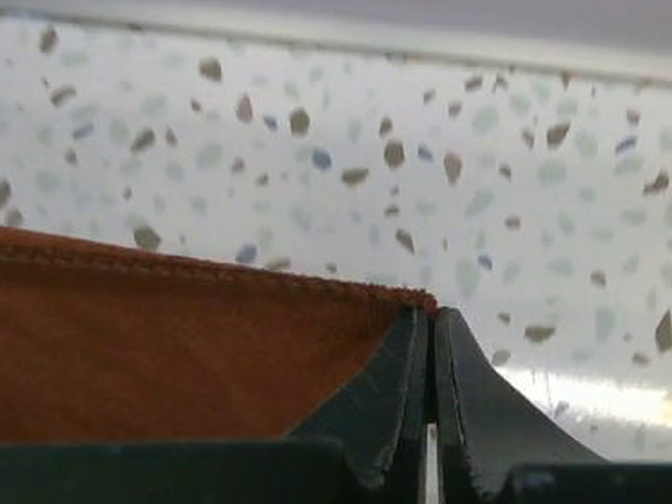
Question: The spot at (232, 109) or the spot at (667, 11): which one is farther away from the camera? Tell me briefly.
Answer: The spot at (232, 109), I'd say.

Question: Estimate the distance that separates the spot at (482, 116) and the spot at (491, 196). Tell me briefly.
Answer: About 2.3 inches, straight-line.

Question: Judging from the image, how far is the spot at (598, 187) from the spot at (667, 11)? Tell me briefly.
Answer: I'd say 4.9 inches.

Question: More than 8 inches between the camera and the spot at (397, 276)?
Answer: yes

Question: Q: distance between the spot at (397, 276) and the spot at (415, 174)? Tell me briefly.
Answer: About 2.8 inches, straight-line.

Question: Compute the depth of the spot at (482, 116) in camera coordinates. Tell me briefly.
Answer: The camera is 18.9 inches from the spot at (482, 116).

